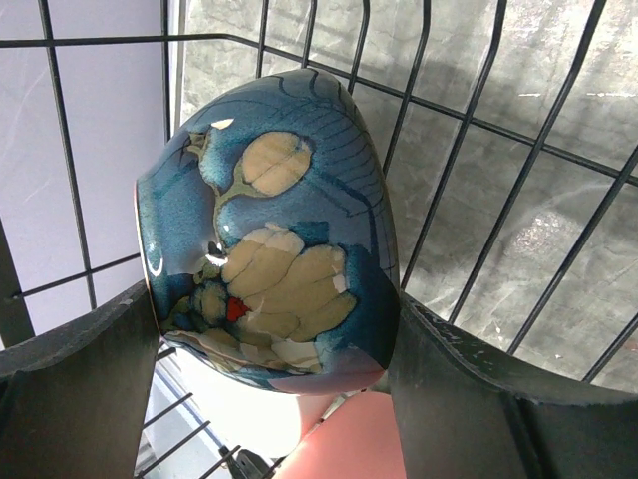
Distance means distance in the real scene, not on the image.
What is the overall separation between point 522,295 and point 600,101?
0.272ft

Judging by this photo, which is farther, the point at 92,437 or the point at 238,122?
the point at 238,122

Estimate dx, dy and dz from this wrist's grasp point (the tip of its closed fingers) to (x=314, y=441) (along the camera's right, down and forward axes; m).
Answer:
(0.012, 0.077, 0.054)

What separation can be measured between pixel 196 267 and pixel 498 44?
0.14m

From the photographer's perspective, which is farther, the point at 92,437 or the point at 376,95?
the point at 376,95

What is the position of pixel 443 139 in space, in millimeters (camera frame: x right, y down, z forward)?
(54, -44, 191)

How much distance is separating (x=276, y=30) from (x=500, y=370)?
0.683 feet

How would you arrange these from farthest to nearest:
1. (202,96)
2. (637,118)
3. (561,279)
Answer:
(202,96) > (561,279) > (637,118)

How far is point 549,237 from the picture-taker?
0.18 metres

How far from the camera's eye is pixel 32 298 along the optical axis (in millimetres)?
373

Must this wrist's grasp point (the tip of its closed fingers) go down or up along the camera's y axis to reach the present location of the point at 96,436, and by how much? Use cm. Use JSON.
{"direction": "down", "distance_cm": 2.4}

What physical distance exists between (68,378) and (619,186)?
159mm

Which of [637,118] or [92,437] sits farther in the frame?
[637,118]

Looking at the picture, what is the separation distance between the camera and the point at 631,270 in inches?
6.40

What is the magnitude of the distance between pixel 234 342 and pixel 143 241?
1.56 inches

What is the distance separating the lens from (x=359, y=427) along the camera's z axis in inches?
8.09

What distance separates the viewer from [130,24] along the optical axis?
305mm

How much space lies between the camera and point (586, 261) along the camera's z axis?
17.1 cm

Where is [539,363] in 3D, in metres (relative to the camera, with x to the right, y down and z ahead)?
(0.099, 0.056, 0.198)

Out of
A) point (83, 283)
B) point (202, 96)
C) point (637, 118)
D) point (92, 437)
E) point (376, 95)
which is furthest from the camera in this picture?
point (83, 283)

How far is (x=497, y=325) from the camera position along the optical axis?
20.4 cm

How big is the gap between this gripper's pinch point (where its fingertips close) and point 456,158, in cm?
9.7

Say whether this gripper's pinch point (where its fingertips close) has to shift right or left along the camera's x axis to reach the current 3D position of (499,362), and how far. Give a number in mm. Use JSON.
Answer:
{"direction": "right", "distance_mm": 49}

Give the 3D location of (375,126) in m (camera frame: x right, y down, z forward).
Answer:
(0.027, -0.055, 0.210)

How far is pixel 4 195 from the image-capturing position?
0.999 feet

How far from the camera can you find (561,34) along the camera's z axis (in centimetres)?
15.2

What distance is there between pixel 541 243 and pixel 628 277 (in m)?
0.03
